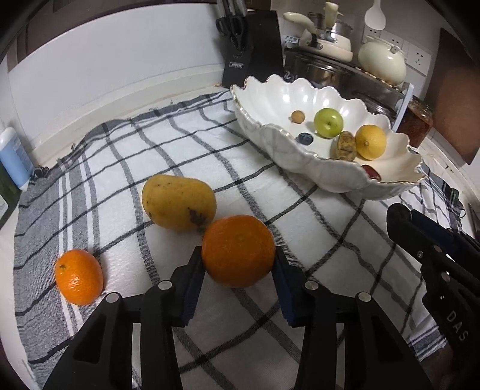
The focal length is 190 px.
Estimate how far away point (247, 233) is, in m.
0.10
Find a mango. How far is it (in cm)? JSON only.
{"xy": [178, 202], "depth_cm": 13.2}
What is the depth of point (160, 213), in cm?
13.4
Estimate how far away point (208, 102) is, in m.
0.32
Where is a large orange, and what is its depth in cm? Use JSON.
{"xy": [238, 250], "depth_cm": 9.5}
